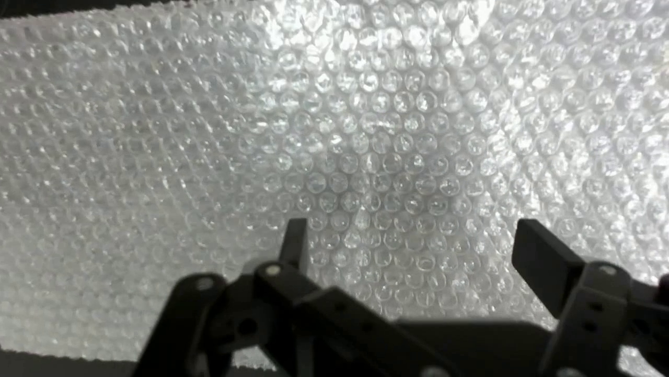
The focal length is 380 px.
Query: How much farther from the viewer is pixel <372, 235> than pixel <181, 291>? Measure in cm.
Result: The gap is 11.2cm.
Query: Which one is farther, camera-wise: pixel <528, 274> or pixel <3, 121>?
Result: Pixel <3, 121> is the more distant one.
Query: What's the camera depth reading for pixel <290, 208>? Measure in cm.
Result: Looks like 21.9cm.
Query: How far is pixel <183, 264> from where the picture was taken? Measure in cm.
Result: Around 23.3cm.
Query: What's the length of the vector from pixel <372, 235> to pixel <3, 121>? Measure in cm.
Result: The distance is about 22.3cm.
